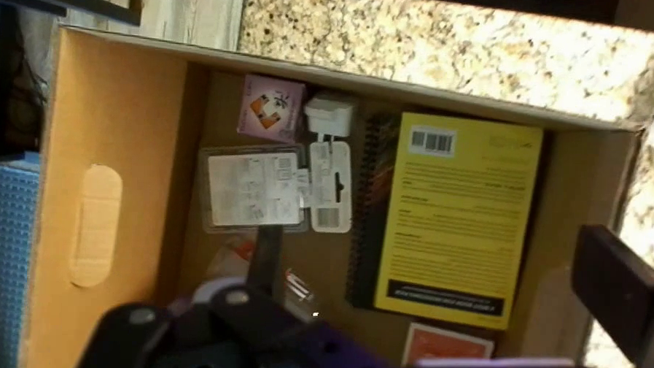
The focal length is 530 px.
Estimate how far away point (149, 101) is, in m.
0.497
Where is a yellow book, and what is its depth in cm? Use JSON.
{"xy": [458, 217], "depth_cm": 54.7}
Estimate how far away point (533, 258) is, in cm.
51.4
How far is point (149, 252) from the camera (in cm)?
56.5
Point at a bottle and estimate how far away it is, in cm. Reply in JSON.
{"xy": [300, 293], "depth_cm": 58.2}
